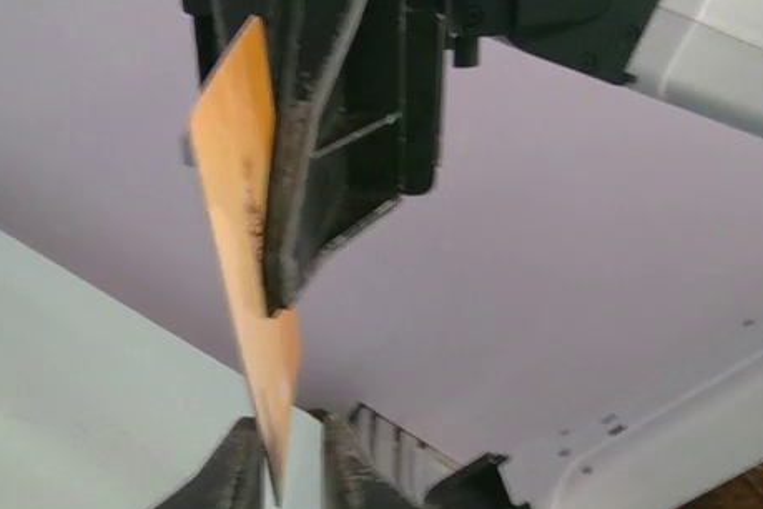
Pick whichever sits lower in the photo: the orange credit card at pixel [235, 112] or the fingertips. The fingertips.
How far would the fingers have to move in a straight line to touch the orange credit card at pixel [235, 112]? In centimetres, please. 6.4 centimetres.
